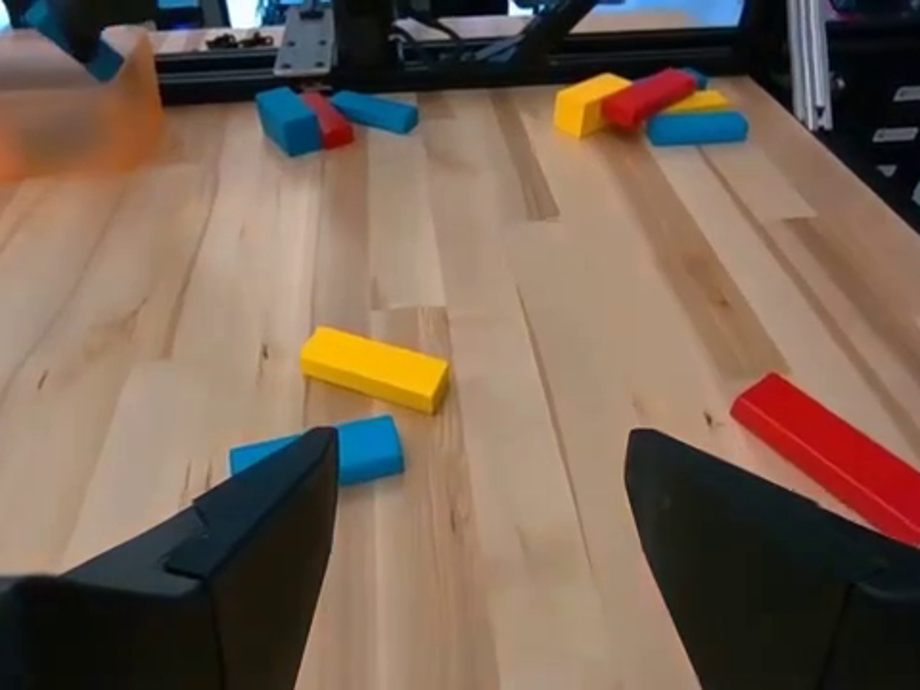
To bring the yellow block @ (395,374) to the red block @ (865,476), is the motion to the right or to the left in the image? right
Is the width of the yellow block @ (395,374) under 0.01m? nope
